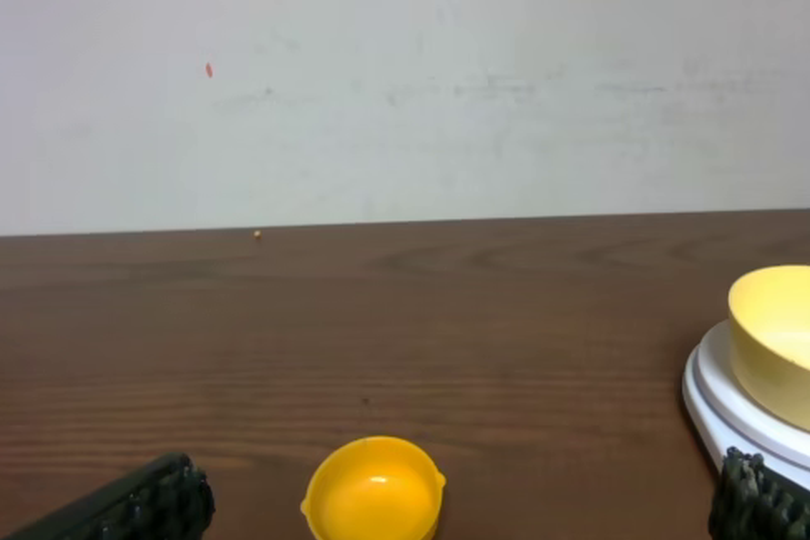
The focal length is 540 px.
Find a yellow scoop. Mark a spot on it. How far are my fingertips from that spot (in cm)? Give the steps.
Where the fingertips would meet: pixel (459, 491), depth: about 9.5 cm
Yellow scoop: pixel (374, 490), depth: about 28.3 cm
Forward = object depth - fingertip depth = 28.3 - 9.5 = 18.8 cm
Right of the fingertips: about -4.7 cm
Down from the fingertips: about 6.6 cm
Total distance = sqrt(forward^2 + right^2 + down^2) = sqrt(18.8^2 + (-4.7)^2 + 6.6^2) = 20.5 cm
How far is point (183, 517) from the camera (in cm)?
9.1
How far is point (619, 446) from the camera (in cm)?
32.4
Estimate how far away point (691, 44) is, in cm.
53.0
